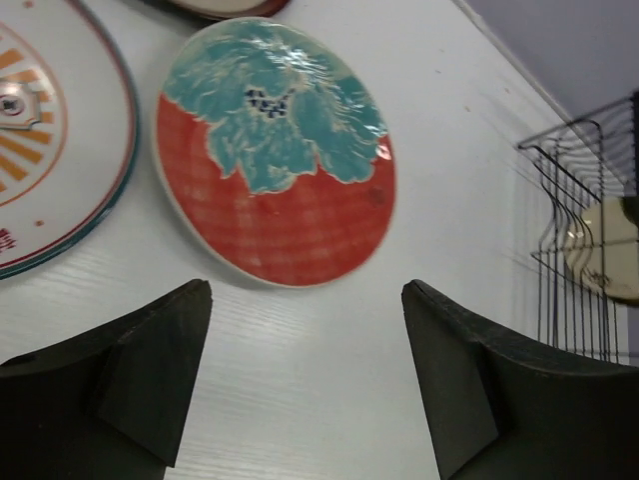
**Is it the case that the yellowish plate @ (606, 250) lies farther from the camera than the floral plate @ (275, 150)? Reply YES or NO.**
YES

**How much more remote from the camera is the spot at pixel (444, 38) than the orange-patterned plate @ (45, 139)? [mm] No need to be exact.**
266

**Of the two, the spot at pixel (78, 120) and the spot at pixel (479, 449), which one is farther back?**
spot at pixel (78, 120)

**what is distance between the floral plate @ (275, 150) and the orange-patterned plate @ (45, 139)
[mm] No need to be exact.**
152

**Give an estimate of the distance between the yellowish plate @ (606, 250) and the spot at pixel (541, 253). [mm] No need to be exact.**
108

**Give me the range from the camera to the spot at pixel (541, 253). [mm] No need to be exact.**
552

